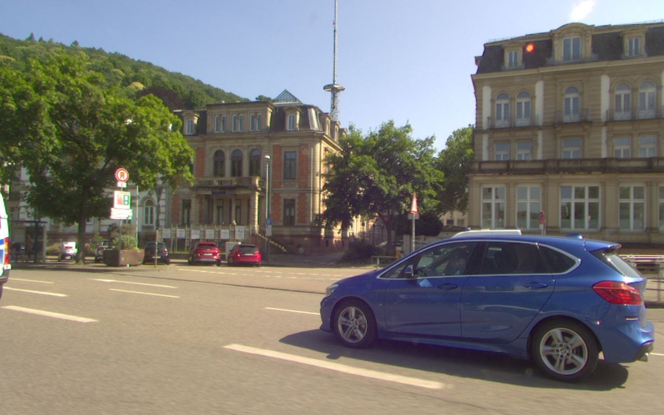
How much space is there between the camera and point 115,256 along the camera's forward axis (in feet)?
73.8

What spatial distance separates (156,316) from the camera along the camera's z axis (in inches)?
346

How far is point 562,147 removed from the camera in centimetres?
3688

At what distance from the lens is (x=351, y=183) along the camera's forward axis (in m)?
34.6

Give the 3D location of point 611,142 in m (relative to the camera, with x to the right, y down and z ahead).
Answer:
(21.80, -4.88, 35.50)

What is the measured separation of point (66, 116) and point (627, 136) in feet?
125

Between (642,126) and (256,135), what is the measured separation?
31668 millimetres

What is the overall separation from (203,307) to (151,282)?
654 centimetres

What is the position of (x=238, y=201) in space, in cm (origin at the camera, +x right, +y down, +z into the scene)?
(-861, -52, 4376)

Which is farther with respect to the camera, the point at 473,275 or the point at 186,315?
the point at 186,315

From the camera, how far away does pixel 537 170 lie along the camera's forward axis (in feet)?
103

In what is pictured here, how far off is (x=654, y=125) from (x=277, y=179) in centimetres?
3083

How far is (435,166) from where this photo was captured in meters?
36.2

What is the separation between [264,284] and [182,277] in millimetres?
3974

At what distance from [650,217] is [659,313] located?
3050cm

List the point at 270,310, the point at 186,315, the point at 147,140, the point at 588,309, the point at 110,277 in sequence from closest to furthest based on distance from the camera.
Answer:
the point at 588,309
the point at 186,315
the point at 270,310
the point at 110,277
the point at 147,140

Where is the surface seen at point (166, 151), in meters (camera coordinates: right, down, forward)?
(-8.19, -2.66, 23.80)

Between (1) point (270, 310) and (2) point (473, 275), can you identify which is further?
(1) point (270, 310)

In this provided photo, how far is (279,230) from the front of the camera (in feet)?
140

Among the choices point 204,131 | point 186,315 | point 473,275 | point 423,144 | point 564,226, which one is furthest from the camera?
point 204,131

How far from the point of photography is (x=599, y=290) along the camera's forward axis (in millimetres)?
4707

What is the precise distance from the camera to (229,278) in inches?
702

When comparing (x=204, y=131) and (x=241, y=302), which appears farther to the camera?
(x=204, y=131)
